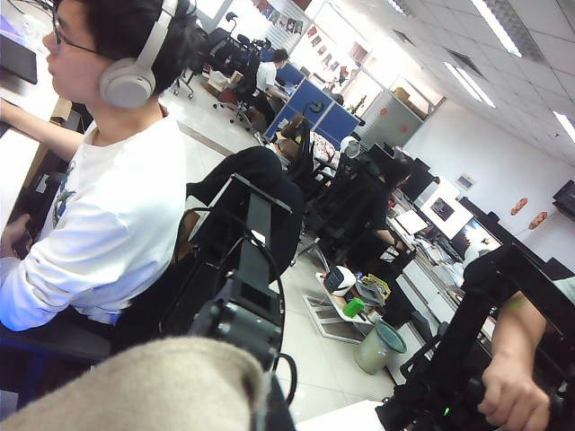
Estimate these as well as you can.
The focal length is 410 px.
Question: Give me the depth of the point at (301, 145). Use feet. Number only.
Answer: 14.1

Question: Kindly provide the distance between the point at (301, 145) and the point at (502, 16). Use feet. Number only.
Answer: 7.7

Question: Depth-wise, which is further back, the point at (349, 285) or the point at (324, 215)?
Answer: point at (324, 215)

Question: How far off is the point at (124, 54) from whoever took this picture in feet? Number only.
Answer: 2.3

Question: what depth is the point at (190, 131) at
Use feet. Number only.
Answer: 15.6

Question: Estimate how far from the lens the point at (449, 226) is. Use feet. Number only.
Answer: 12.5

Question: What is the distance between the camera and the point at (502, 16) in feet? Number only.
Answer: 13.3

